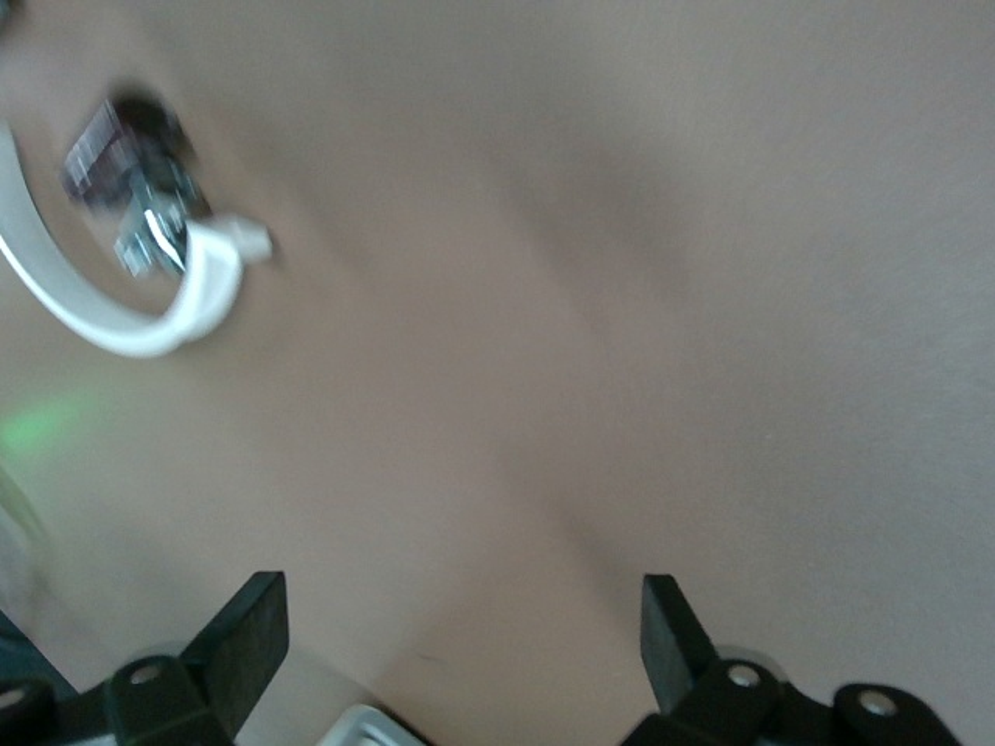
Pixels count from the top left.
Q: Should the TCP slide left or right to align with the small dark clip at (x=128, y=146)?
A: left
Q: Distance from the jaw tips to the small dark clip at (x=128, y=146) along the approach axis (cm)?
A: 11.2 cm
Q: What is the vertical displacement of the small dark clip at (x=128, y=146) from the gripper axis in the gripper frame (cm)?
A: 15.5 cm up
